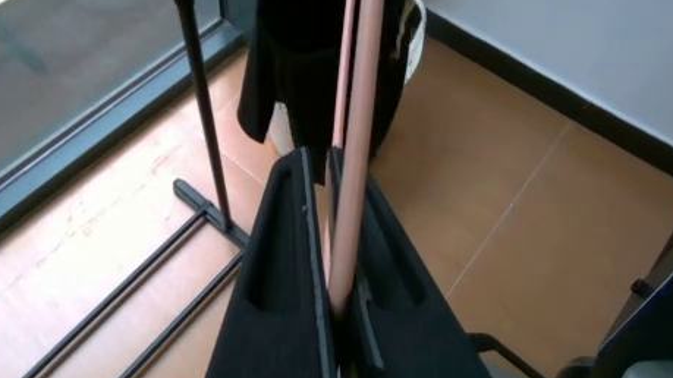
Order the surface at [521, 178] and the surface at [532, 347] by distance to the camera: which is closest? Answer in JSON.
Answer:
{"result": "surface at [532, 347]"}
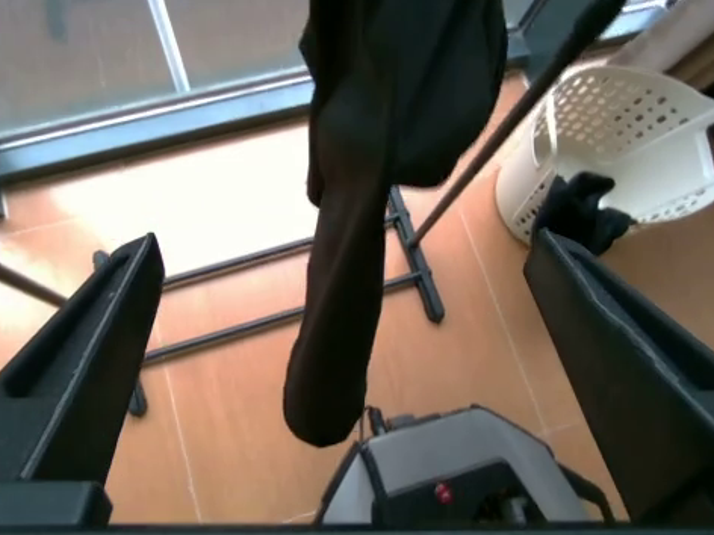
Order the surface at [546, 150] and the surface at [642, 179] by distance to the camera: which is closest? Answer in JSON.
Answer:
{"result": "surface at [546, 150]"}
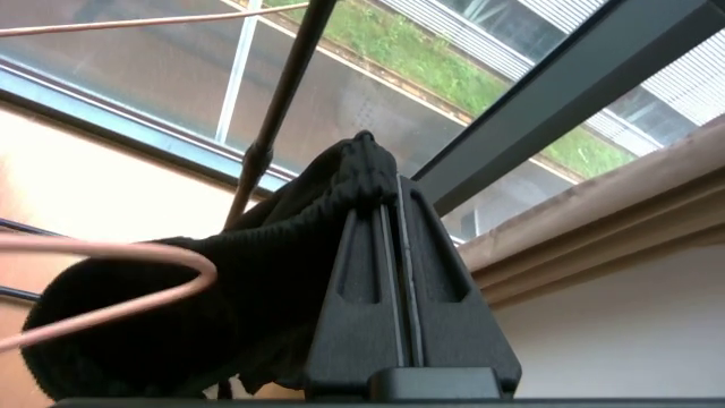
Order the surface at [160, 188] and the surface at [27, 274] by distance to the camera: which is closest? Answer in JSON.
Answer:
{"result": "surface at [27, 274]"}
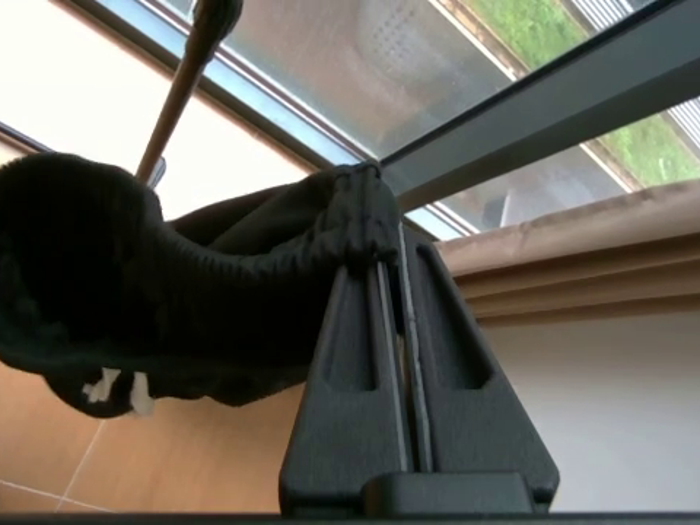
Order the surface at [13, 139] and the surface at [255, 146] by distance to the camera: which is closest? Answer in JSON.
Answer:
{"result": "surface at [13, 139]"}
